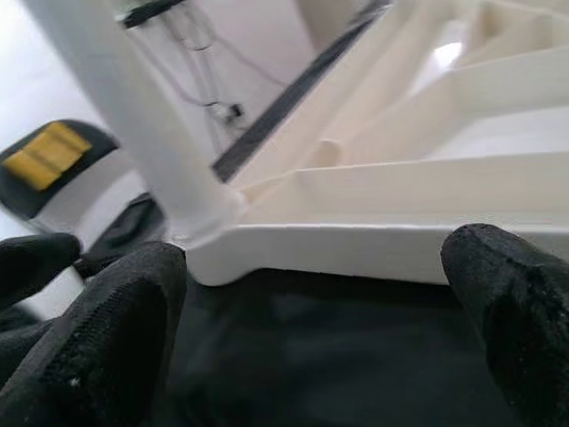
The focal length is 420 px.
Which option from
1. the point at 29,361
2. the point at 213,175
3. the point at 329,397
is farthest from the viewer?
the point at 213,175

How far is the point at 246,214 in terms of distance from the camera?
26.6 centimetres

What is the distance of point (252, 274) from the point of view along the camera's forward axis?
274mm

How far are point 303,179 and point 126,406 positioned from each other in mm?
208

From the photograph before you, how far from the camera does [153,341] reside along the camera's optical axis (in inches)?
3.10

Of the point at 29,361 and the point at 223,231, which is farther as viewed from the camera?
the point at 223,231

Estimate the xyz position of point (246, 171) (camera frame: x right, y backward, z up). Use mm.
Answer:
(-27, -293, 29)

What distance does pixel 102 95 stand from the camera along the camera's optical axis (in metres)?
0.220

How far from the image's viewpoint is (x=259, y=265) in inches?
10.22

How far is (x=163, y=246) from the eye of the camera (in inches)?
3.76

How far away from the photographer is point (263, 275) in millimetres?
269

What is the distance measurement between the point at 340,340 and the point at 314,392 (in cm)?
2.6

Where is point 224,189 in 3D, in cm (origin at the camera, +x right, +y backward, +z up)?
(-3.7, -26.0, 1.5)

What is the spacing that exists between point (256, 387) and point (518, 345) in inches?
6.23

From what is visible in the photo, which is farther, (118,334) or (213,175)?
(213,175)

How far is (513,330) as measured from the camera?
0.075 meters

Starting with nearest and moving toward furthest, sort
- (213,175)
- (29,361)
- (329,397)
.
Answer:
(29,361)
(329,397)
(213,175)

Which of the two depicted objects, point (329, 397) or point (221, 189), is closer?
point (329, 397)

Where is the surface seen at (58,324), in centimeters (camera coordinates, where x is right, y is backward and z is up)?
(-3.6, -6.7, -1.8)

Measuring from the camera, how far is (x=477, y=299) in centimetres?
8.7

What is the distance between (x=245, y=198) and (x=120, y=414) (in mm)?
208

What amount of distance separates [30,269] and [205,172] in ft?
0.351

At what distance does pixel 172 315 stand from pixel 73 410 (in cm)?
3.1
